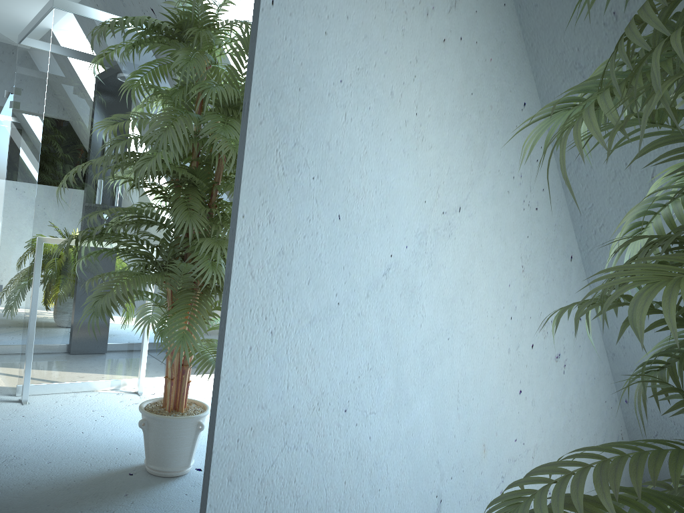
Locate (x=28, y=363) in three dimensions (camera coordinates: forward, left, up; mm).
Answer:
(1121, 593, -203)

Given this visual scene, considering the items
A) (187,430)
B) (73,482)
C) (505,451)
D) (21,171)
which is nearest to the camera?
(21,171)

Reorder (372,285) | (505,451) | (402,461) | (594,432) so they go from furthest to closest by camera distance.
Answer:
(594,432), (505,451), (402,461), (372,285)

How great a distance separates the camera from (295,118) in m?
1.41

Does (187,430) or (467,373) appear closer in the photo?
(187,430)

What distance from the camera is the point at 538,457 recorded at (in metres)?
2.19

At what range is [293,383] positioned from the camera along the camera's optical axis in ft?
4.86

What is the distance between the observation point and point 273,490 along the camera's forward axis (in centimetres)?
147

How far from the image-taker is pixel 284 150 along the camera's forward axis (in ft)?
4.60

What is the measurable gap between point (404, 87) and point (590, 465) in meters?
1.16

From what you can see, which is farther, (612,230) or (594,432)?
(594,432)

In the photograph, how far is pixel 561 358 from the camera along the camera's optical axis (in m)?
2.22

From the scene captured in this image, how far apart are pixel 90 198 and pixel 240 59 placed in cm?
45

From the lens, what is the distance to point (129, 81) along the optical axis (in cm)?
119

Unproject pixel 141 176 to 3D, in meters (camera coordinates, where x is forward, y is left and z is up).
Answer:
(1.22, 0.41, 0.17)

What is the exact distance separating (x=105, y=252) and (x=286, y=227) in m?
0.42

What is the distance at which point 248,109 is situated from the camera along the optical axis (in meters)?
1.34

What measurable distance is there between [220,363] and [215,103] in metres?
0.58

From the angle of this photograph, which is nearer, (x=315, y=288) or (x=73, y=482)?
(x=73, y=482)

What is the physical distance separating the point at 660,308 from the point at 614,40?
97 centimetres

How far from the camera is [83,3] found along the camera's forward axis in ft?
3.68

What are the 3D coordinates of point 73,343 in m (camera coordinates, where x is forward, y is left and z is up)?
(1.17, 0.53, -0.17)

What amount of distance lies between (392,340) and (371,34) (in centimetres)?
83
